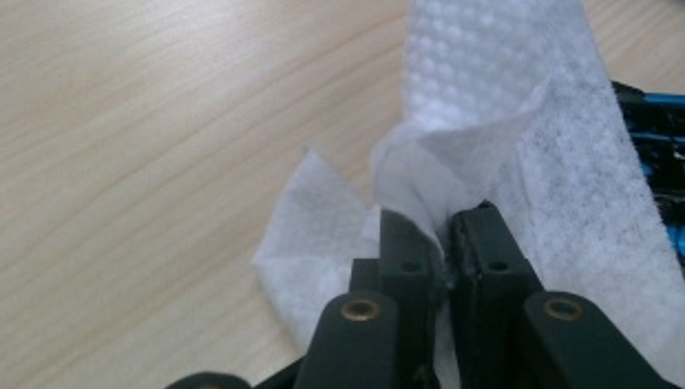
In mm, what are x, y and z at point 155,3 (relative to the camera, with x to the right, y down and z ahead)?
(-80, -82, 216)

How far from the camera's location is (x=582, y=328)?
2.41 inches

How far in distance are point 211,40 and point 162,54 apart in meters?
0.020

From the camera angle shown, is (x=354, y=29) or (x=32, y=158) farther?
(x=354, y=29)

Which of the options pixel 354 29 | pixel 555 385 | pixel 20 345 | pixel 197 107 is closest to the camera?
pixel 555 385

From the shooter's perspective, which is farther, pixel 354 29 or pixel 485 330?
pixel 354 29

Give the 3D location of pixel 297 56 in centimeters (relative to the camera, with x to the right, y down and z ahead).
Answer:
(-1.8, -5.6, 19.8)

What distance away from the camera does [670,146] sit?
0.133 m

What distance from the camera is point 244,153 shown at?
173mm

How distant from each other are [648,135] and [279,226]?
11.6 centimetres

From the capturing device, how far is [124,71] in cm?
19.4

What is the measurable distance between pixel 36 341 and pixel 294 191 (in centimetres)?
8.3

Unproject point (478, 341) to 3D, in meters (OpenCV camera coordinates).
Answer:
(0.022, 0.023, 0.074)

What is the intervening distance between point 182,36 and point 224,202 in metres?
0.084

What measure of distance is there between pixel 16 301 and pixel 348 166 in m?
0.106

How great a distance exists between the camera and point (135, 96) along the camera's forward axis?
188 millimetres

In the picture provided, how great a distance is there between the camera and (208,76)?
0.632 feet

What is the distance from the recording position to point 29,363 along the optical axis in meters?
0.137

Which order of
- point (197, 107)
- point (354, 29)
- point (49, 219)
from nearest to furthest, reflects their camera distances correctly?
1. point (49, 219)
2. point (197, 107)
3. point (354, 29)

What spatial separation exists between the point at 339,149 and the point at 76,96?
100 mm

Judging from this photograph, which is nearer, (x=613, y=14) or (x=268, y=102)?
(x=268, y=102)

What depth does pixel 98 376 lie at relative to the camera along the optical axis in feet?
0.441

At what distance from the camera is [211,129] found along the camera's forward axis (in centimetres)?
17.9
